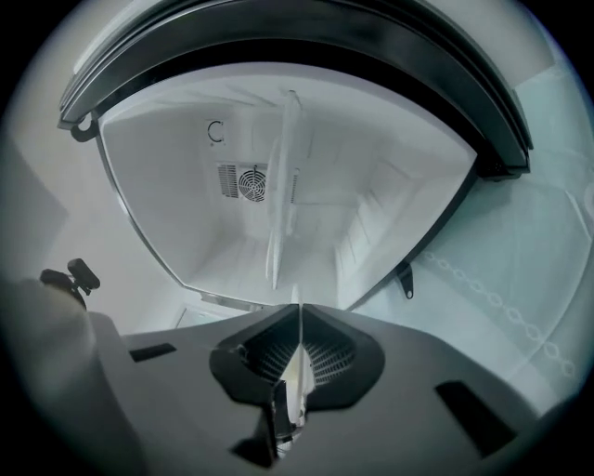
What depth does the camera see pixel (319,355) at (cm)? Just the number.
8.2
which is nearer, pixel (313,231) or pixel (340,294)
pixel (340,294)
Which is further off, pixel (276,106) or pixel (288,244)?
pixel (288,244)
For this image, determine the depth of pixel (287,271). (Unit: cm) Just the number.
36.9
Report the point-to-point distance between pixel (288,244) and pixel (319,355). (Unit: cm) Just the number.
35.5
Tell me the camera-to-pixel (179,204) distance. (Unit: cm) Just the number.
23.8
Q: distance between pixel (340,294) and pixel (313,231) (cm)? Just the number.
18.1
